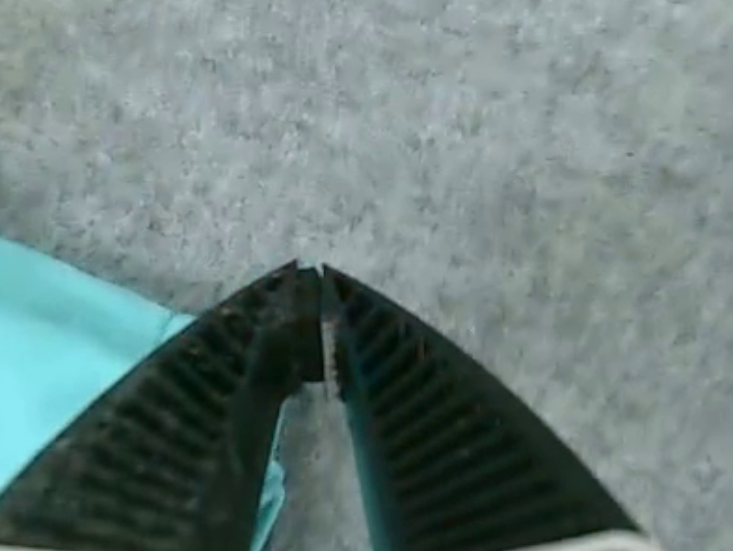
**Question:** Is the spot at 447,107 nearer than 9.4 cm to the camera or not? Return a boolean.
**Answer:** False

**Question:** Where along the depth axis is the spot at 235,254, counting from the camera? [centimeters] Number only.
**Answer:** 18.9

**Question:** Tell me how far into the scene the spot at 399,550 sits, measured from the camera. [centimeters] Number only.
**Answer:** 8.8

**Question:** Is the camera more than 17 cm away from the spot at 73,447? Return a boolean.
**Answer:** False

